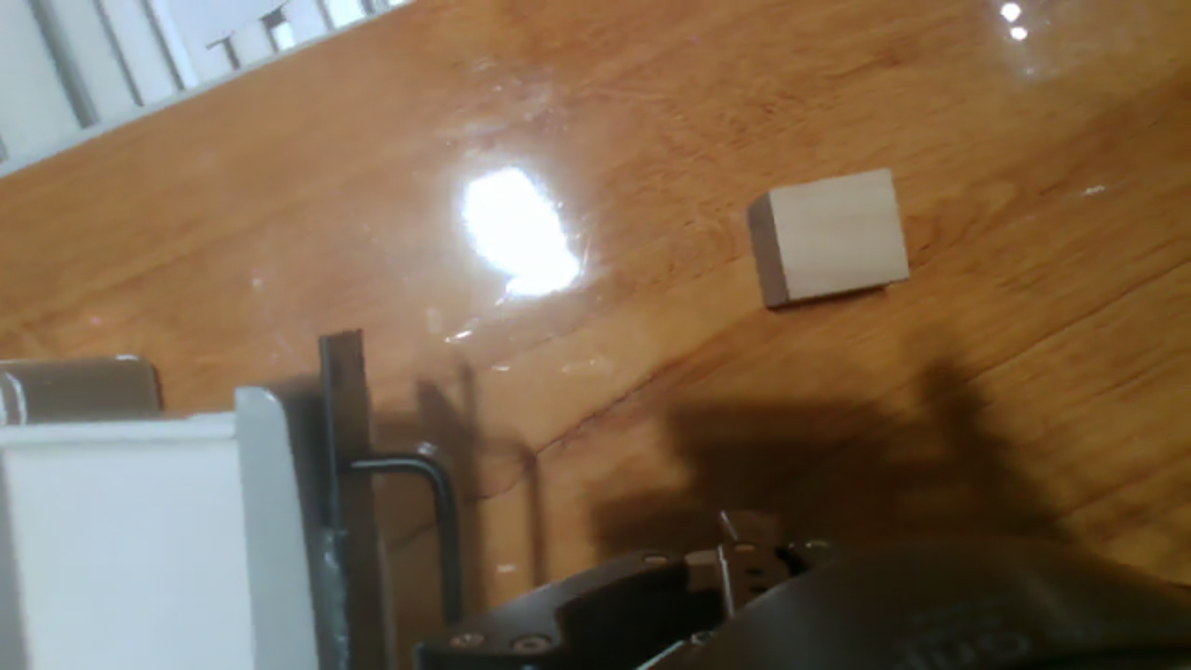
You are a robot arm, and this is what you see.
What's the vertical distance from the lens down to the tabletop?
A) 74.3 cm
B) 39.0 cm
B) 39.0 cm
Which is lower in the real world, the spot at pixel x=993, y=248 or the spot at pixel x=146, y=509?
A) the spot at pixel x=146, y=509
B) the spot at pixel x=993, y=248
B) the spot at pixel x=993, y=248
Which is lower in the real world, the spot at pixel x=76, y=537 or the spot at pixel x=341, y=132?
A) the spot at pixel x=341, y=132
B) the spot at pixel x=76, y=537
A) the spot at pixel x=341, y=132
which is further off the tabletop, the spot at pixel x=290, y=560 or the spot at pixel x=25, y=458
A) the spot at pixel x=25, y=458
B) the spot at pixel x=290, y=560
B) the spot at pixel x=290, y=560
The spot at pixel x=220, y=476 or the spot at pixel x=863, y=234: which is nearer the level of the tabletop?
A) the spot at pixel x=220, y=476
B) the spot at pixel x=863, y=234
B) the spot at pixel x=863, y=234
